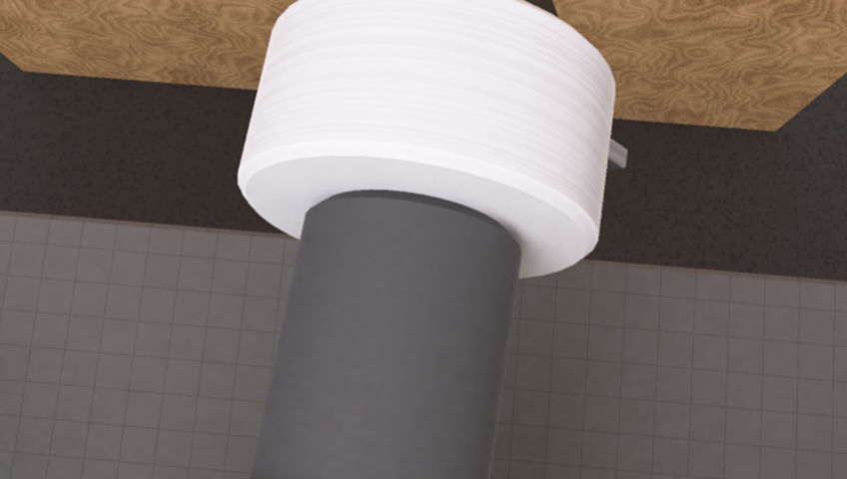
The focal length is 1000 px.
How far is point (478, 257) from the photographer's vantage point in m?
0.20

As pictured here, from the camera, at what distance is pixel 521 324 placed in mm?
346

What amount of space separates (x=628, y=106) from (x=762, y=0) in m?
0.31

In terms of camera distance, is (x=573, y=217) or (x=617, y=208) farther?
(x=617, y=208)

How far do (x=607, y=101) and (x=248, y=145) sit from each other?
77 mm

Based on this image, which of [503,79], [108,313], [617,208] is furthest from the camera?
[617,208]

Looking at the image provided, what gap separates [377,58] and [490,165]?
0.100ft

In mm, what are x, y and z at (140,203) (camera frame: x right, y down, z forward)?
(-333, -43, 1179)

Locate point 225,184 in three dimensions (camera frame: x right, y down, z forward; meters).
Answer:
(-0.234, -0.065, 1.182)

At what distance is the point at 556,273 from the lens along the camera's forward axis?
34.9 cm

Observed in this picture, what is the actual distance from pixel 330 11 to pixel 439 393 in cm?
7.9

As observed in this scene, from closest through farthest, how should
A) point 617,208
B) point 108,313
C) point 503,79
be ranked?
point 503,79 < point 108,313 < point 617,208

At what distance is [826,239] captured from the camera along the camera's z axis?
1.16 metres

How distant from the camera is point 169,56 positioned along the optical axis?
43.64 inches

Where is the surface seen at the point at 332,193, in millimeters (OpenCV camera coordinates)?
(-19, -10, 212)

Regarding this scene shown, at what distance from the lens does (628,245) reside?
1.16 m

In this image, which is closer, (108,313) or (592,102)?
(592,102)

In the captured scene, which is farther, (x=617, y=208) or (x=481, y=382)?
(x=617, y=208)

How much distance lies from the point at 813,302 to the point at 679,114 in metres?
0.84

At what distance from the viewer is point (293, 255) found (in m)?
0.35

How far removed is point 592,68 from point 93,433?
22.3 cm

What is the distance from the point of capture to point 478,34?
194mm

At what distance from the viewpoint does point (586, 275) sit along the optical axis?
1.144ft
